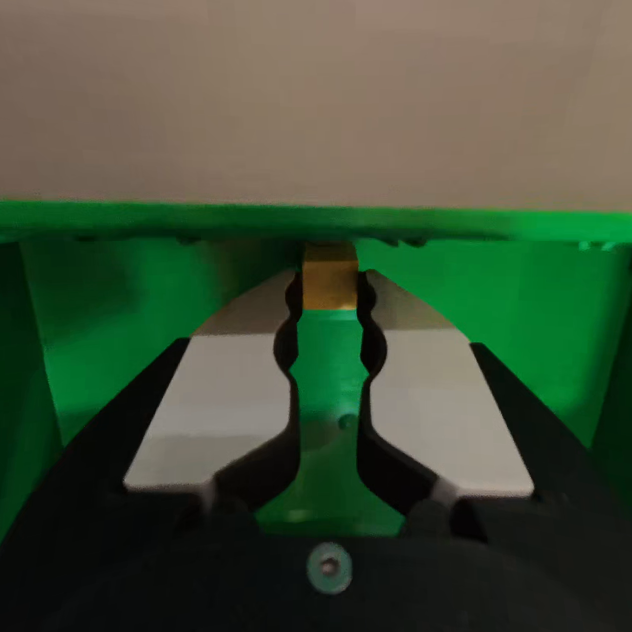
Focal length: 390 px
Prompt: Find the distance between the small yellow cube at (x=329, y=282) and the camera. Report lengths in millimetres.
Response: 134 millimetres

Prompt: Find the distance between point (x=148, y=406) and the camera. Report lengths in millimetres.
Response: 80 millimetres

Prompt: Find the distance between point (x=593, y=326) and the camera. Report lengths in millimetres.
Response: 182 millimetres

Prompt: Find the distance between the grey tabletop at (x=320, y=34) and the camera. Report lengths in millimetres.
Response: 137 millimetres

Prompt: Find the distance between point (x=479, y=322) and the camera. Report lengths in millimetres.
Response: 178 millimetres

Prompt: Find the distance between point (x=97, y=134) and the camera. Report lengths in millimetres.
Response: 144 millimetres

